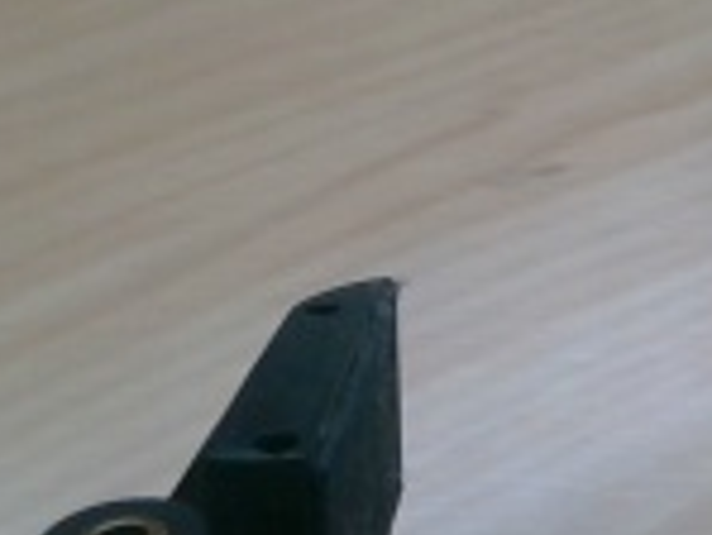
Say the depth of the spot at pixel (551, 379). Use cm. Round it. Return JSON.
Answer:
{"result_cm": 19}
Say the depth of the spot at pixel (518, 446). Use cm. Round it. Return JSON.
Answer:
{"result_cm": 18}
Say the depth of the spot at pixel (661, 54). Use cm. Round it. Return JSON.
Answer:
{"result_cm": 25}
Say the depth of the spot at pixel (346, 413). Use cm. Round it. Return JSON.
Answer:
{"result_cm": 8}
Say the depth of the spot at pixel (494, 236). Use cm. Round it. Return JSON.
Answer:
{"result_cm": 21}
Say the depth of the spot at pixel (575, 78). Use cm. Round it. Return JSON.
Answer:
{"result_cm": 24}
